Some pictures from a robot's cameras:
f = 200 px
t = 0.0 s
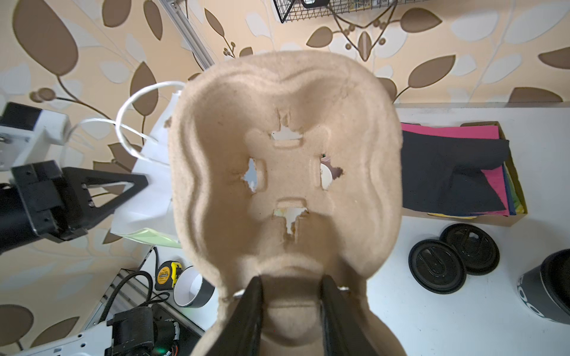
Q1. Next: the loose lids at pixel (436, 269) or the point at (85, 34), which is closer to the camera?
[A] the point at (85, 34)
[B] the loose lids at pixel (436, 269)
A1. [B]

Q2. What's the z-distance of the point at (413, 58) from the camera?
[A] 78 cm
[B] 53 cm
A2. [B]

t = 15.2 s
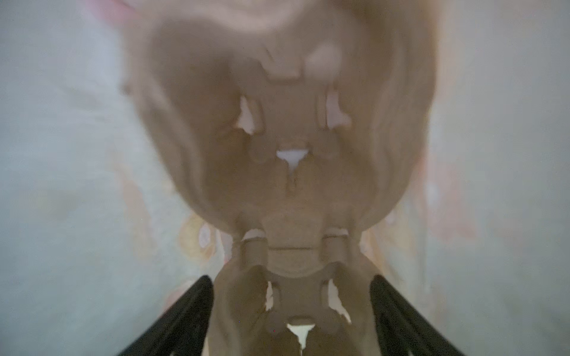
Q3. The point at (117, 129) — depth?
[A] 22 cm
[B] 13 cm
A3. [B]

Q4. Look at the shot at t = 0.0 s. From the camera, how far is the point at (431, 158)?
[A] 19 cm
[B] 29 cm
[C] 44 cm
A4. [C]

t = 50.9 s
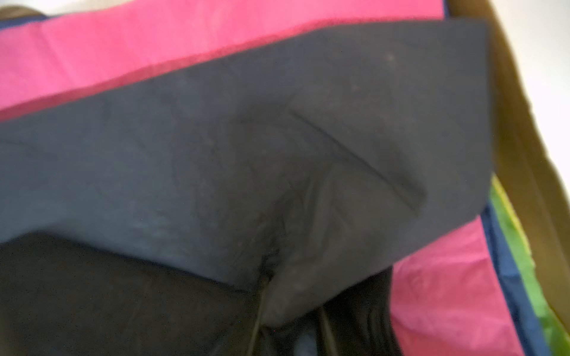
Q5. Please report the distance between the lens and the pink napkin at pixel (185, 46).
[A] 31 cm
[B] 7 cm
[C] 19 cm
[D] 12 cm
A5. [B]

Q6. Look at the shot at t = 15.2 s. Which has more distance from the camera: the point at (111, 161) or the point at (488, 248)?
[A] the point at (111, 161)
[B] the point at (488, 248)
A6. [B]

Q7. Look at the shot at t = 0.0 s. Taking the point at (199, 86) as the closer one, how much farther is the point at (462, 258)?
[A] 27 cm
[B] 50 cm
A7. [A]

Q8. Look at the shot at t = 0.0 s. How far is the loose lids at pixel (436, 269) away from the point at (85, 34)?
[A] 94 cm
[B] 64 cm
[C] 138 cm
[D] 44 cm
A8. [A]

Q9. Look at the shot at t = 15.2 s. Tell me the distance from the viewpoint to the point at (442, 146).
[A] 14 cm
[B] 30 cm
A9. [A]

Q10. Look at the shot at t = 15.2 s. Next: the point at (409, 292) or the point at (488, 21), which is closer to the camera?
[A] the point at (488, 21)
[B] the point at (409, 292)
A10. [A]

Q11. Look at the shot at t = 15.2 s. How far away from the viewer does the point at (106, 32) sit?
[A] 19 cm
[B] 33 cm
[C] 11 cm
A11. [C]

